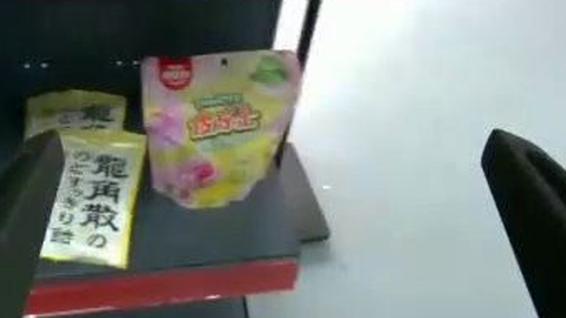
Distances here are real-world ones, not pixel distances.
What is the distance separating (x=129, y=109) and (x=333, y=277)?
711 mm

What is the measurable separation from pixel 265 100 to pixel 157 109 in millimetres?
118

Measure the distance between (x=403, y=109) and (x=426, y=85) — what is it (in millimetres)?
153

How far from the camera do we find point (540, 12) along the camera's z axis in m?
2.227

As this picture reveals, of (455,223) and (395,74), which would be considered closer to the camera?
(455,223)

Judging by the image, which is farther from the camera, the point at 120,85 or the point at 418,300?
the point at 418,300

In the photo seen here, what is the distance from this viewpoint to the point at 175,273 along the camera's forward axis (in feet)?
2.045

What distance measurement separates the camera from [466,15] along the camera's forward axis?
210.4 centimetres

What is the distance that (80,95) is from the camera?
75.2 cm

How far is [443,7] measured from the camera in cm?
210.7

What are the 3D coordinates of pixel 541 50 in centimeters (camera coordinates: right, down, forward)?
(92.4, -38.7, 208.1)

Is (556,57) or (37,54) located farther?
(556,57)

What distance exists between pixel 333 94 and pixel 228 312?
2.825 feet

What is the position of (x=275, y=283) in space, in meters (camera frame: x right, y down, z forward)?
(-0.009, 0.154, 0.673)

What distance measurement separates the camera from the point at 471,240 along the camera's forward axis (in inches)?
57.37

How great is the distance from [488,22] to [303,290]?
4.468 ft

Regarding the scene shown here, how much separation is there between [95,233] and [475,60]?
1654 mm

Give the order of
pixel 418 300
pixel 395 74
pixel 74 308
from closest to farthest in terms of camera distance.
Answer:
pixel 74 308 < pixel 418 300 < pixel 395 74

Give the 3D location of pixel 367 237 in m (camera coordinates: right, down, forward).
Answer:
(0.206, 0.196, 1.386)

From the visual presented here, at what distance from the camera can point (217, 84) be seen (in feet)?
1.893

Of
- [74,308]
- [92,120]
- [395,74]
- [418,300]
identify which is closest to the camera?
[74,308]

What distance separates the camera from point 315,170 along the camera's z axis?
1495 mm

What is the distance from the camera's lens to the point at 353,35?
1.903m
